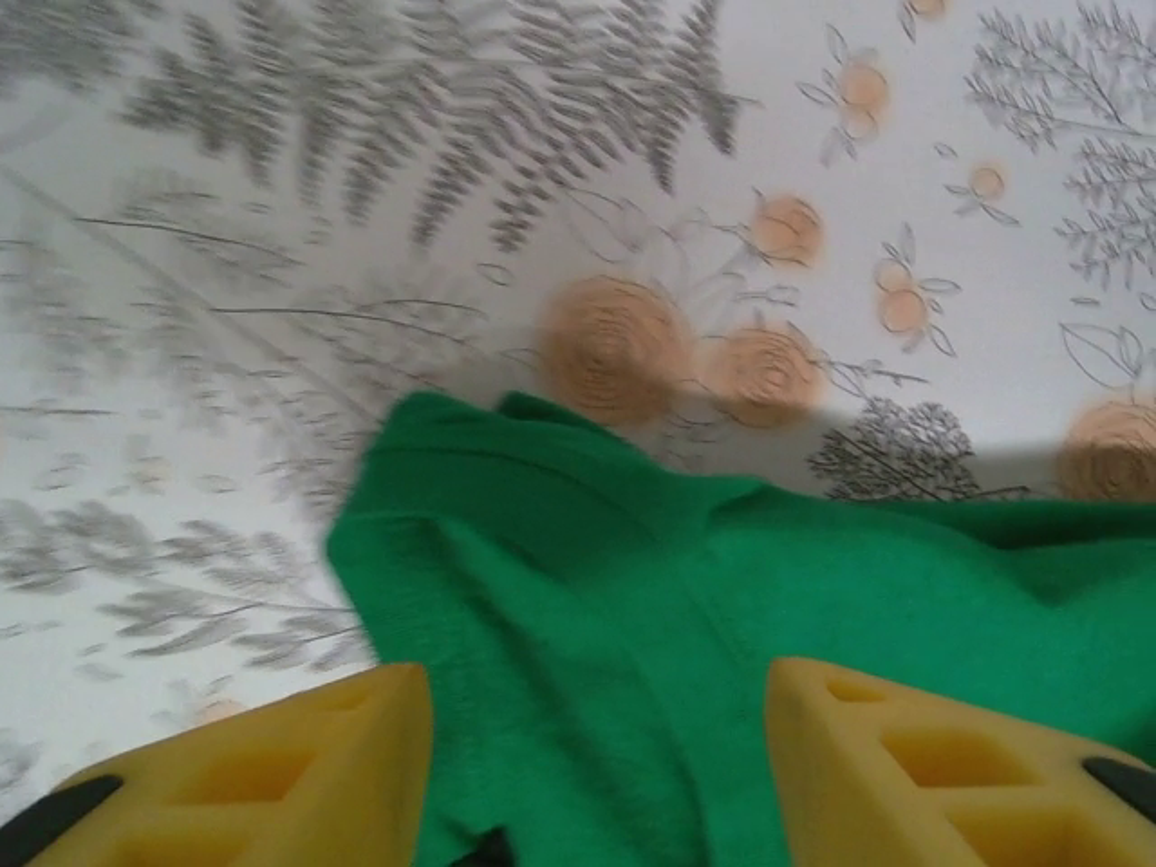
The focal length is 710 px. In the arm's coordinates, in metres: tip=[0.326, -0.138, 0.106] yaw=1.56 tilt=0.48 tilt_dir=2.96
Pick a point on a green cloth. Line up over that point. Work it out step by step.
Green cloth: at (596, 604)
Going straight down, the gripper lands at: (572, 604)
Gap right in the picture: about 0.005 m
Gap up in the picture: about 0.000 m
Picture right, in the arm's axes = (cos(yaw), sin(yaw)) = (cos(1.56), sin(1.56)) = (0.011, 1.000)
Picture up, in the arm's axes = (-sin(yaw), cos(yaw)) = (-1.000, 0.011)
Move = gap right * picture right + gap up * picture up = 0.005 * (0.011, 1.000) + 0.000 * (-1.000, 0.011) = (0.000, 0.005) m
Target = tip + move = (0.326, -0.138) + (0.000, 0.005) = (0.326, -0.133) m
Length of the move = sqrt(0.000^2 + 0.005^2) = 0.005 m
Lined up already (within 0.02 m)? 0.005 < 0.02, so yes
